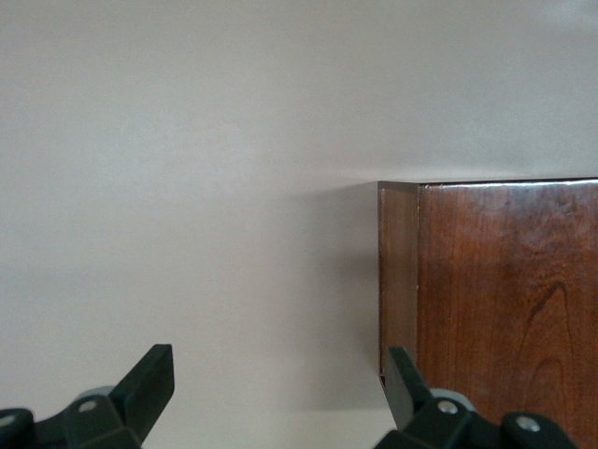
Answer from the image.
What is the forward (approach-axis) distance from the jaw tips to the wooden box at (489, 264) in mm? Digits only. 231
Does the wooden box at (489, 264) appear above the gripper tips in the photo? yes
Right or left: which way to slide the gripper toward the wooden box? right
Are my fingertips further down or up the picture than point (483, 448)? up
